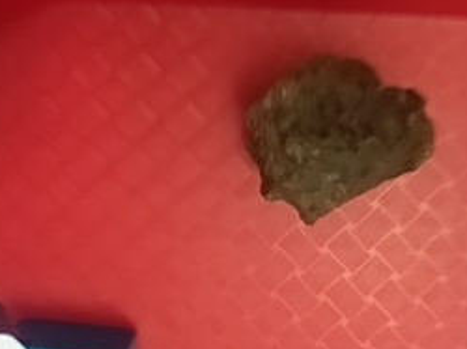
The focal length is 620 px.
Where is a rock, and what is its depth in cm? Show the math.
Pixel: (337, 137)
Opposite edges: (301, 66), (366, 190)
Size in the image = sqrt((366 - 301)^2 + (190 - 66)^2) = 140 px
Actual size: about 3.2 cm
Distance = focal length * actual size / size in the image = 620 * 3.2 / 140 = 14.2 cm
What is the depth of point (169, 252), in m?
0.17
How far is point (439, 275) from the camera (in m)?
0.17
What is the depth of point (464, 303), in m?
0.17
